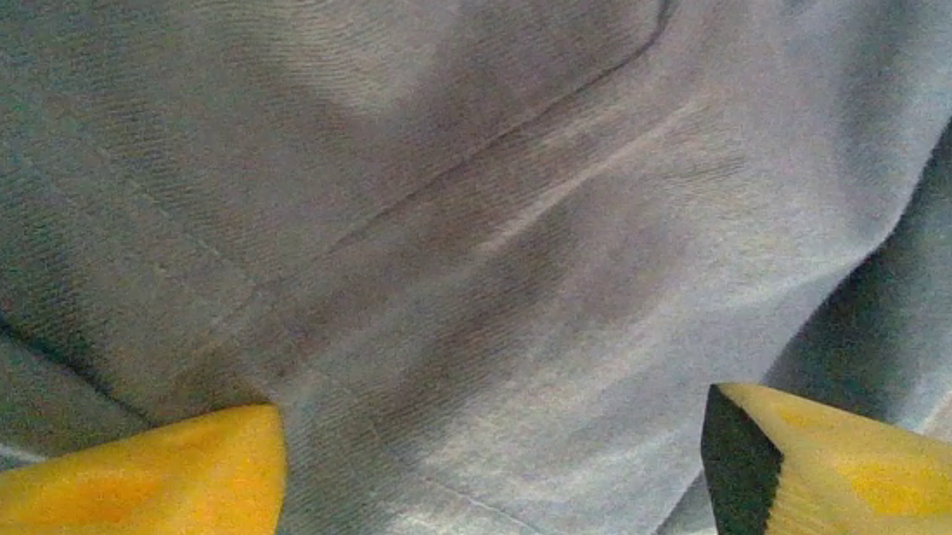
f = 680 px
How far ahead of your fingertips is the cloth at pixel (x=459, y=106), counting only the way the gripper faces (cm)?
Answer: 1.2
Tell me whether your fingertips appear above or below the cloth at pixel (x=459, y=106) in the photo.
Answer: below
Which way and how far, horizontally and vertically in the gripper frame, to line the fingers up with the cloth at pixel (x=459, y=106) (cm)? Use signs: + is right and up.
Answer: [-0.4, 4.1]
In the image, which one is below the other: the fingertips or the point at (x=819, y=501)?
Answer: the point at (x=819, y=501)
